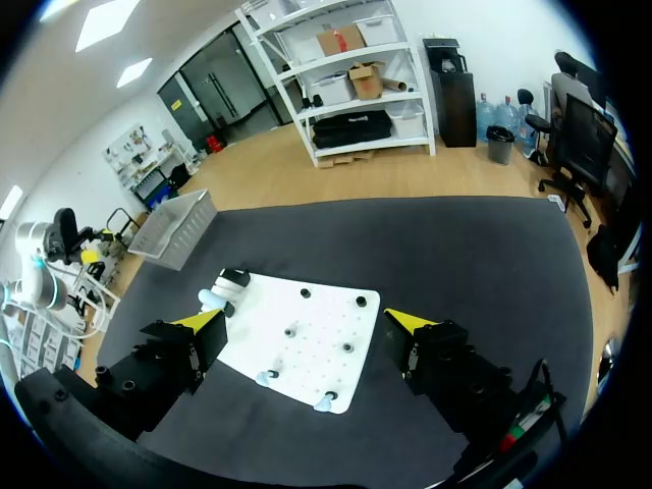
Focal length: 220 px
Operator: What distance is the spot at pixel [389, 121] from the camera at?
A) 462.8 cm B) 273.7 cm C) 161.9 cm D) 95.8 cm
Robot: C) 161.9 cm
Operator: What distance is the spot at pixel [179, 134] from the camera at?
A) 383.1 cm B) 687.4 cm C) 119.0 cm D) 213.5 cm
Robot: A) 383.1 cm
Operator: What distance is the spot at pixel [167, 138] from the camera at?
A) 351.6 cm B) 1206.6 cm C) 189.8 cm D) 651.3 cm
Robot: A) 351.6 cm
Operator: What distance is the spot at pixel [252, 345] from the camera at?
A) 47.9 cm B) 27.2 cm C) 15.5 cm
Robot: B) 27.2 cm
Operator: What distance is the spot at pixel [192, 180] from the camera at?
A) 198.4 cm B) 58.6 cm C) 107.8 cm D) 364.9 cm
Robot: D) 364.9 cm
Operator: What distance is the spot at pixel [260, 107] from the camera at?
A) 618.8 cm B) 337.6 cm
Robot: B) 337.6 cm
